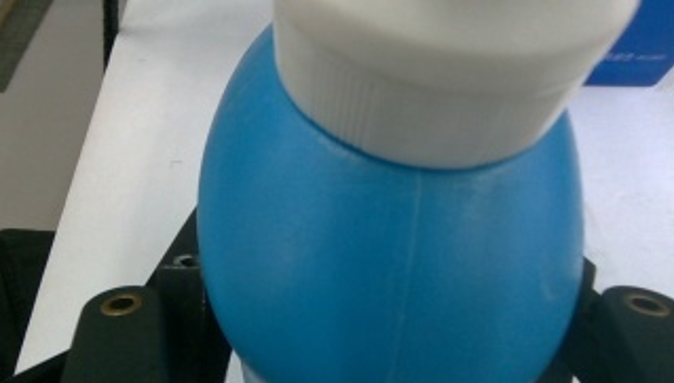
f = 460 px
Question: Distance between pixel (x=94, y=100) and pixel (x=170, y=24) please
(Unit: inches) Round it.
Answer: 38 inches

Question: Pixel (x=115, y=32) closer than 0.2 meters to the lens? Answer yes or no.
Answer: no

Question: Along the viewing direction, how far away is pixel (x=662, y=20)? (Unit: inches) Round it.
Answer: 11 inches

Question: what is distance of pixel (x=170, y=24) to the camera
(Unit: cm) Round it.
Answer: 35 centimeters

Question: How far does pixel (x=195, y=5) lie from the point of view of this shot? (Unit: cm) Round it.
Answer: 36 centimeters

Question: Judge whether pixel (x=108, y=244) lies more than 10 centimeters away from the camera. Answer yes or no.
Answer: yes

